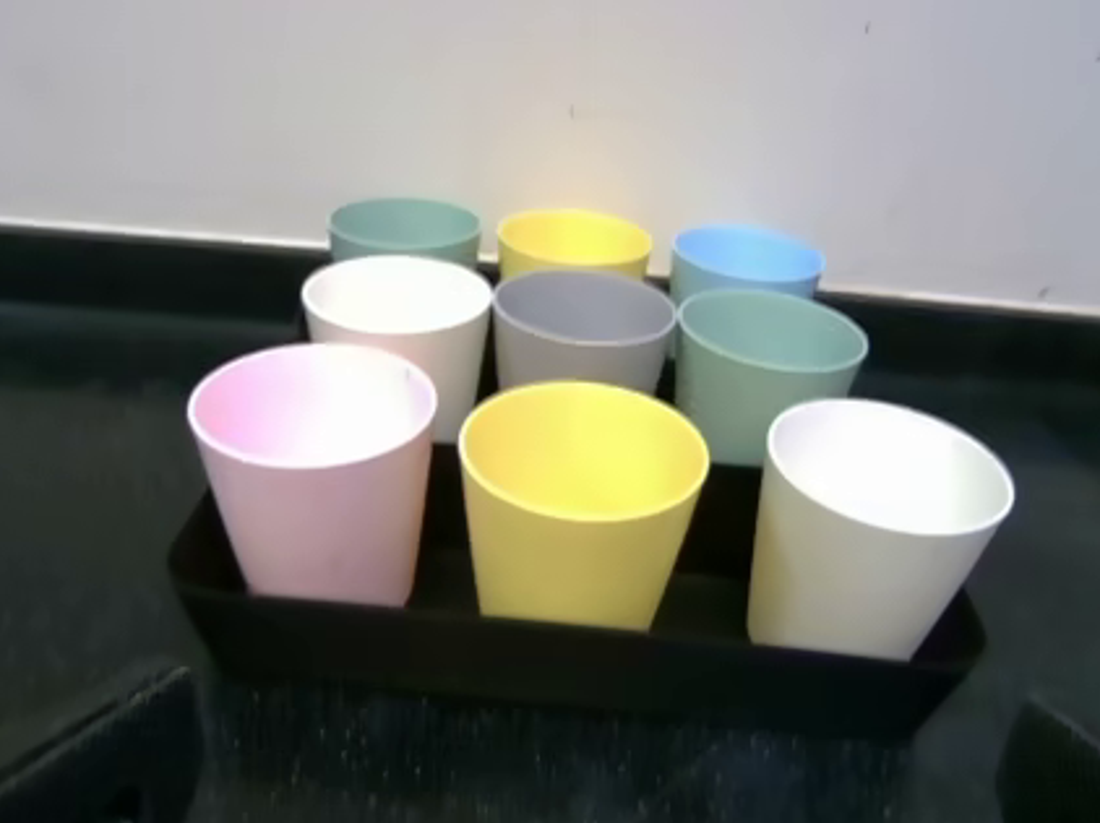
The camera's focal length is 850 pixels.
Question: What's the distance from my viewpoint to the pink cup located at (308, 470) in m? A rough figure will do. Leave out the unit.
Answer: 0.24

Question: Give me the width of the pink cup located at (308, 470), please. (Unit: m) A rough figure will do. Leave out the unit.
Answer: 0.07

